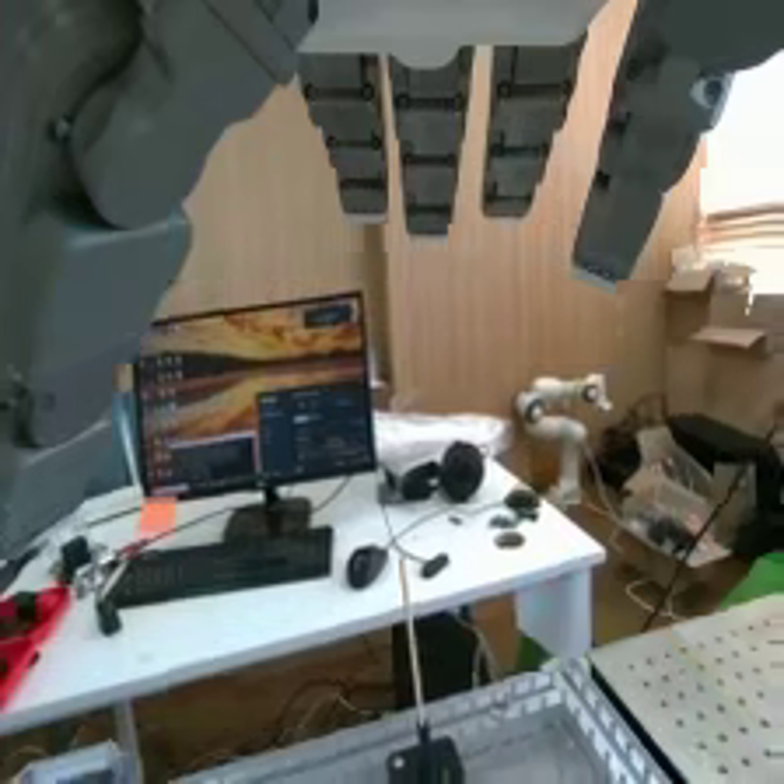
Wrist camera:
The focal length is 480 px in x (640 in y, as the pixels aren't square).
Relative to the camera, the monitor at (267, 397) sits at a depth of 112 centimetres.
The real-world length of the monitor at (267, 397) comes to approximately 53 centimetres.
